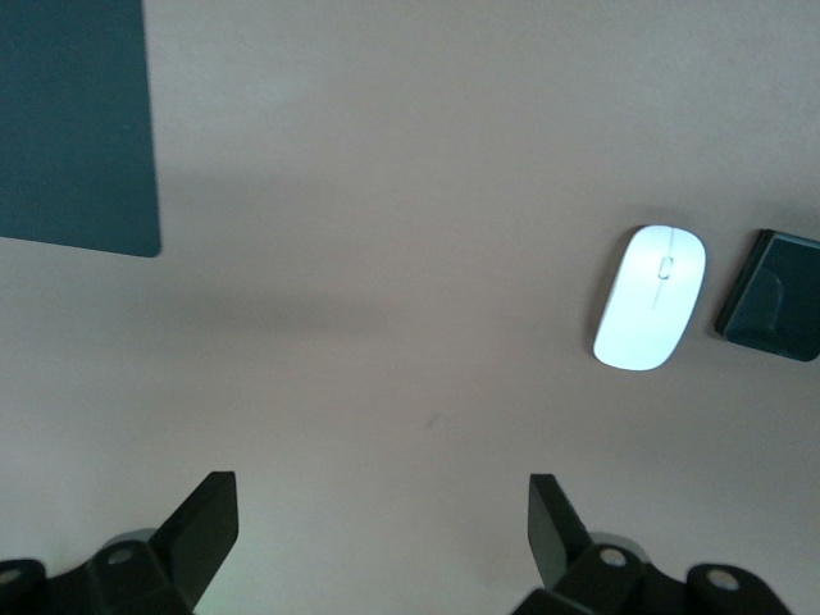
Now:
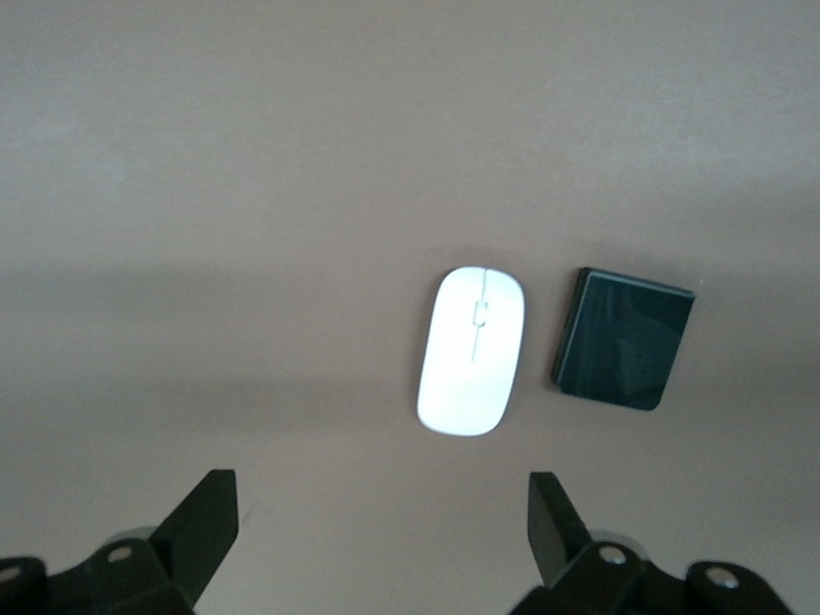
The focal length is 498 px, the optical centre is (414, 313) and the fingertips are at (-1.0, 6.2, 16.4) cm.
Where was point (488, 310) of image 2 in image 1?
[673, 265]
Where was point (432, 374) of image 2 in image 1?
[613, 318]
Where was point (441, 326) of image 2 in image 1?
[627, 277]
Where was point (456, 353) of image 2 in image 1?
[639, 301]
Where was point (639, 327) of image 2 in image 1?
[814, 287]
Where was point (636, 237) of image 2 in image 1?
out of view
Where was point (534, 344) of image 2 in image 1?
[705, 295]
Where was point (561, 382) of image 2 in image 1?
[728, 331]
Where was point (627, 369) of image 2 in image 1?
[792, 324]
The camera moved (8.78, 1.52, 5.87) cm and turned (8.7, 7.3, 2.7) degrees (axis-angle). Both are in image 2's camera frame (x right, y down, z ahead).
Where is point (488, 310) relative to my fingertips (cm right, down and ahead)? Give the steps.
Same point in image 1: (673, 265)
Lens distortion: small
With the camera's turn undone = (673, 265) rotated by (-8.7, -7.3, -2.7) degrees = (595, 331)
Shift in x = 595 - 488 = 107 px
Pixels from centre = 595 - 414 = 181 px
Depth = (focal length * move right - pixels from centre * move ahead) / shift = (498 * 8.78 - 181 * 5.87) / 107 = (4372.44 - 1062.47) / 107 = 3309.97 / 107 = 30.9 cm
Right of the camera = (x - centre x) * depth / focal length = (488 - 414) * 30.9 / 498 = 4.6 cm
Down from the camera = (y - centre y) * depth / focal length = (310 - 313) * 30.9 / 498 = -0.2 cm
Offset = (right, down, depth) - fingertips = (4.6, -0.2, 30.9) - (-1.0, 6.2, 16.4) = (5.6, -6.4, 14.5) cm
Between the fingers? no
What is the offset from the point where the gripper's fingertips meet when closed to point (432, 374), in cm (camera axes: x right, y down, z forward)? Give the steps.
Same point in image 1: (613, 318)
Lens distortion: small
With the camera's turn undone = (613, 318) rotated by (-8.7, -7.3, -2.7) degrees = (546, 385)
Shift in x = 546 - 432 = 114 px
Pixels from centre = 546 - 414 = 132 px
Depth = (focal length * move right - pixels from centre * move ahead) / shift = (498 * 8.78 - 132 * 5.87) / 114 = (4372.44 - 774.84) / 114 = 3597.6 / 114 = 31.6 cm
Right of the camera = (x - centre x) * depth / focal length = (432 - 414) * 31.6 / 498 = 1.1 cm
Down from the camera = (y - centre y) * depth / focal length = (374 - 313) * 31.6 / 498 = 3.9 cm
Offset = (right, down, depth) - fingertips = (1.1, 3.9, 31.6) - (-1.0, 6.2, 16.4) = (2.1, -2.3, 15.2) cm
Between the fingers? no
